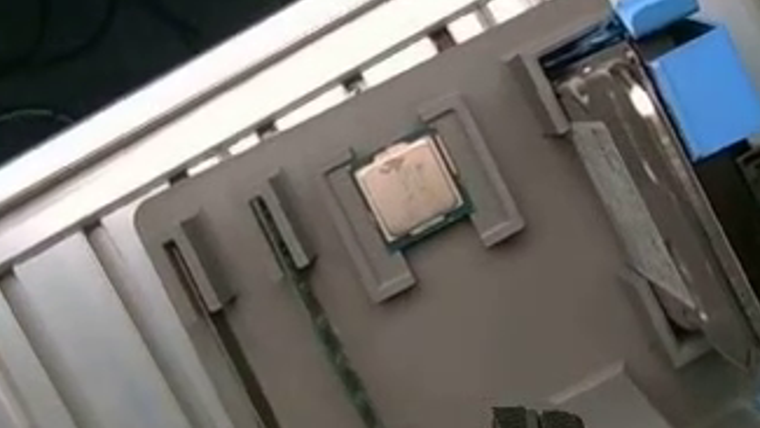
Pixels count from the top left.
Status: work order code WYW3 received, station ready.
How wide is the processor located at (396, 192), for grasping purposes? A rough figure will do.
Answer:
About 3 centimetres
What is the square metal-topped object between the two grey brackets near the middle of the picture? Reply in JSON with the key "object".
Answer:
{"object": "computer processor"}
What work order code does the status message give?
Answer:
WYW3
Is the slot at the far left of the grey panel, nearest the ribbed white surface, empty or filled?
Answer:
It is filled, with a thin strip-like part standing in it.
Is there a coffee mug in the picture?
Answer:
No, there isn't.
